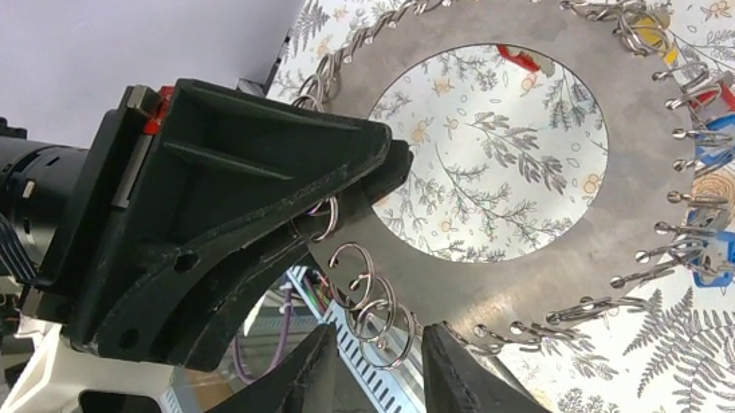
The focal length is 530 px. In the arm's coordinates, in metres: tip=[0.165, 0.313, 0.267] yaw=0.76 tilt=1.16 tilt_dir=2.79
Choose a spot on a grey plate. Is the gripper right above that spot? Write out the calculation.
Grey plate: at (541, 282)
Going straight down, the gripper lands at: (676, 321)
Error right in the image ≈ 0.025 m (as if seen from straight overhead; perspective puts the point's pixel left of the landing spot)
Error up in the image ≈ 0.015 m
Image right, in the arm's axes = (cos(yaw), sin(yaw)) = (cos(0.76), sin(0.76)) = (0.725, 0.689)
Image up, in the arm's axes = (-sin(yaw), cos(yaw)) = (-0.689, 0.725)
Move = error right × image right + error up × image up = 0.025 × (0.725, 0.689) + 0.015 × (-0.689, 0.725) = (0.008, 0.028) m
Goal = tip + move = (0.165, 0.313) + (0.008, 0.028) = (0.173, 0.341) m
Length of the move = √(0.008² + 0.028²) = 0.029 m
Lined up (within 0.02 m)? 0.029 ≥ 0.02, so no
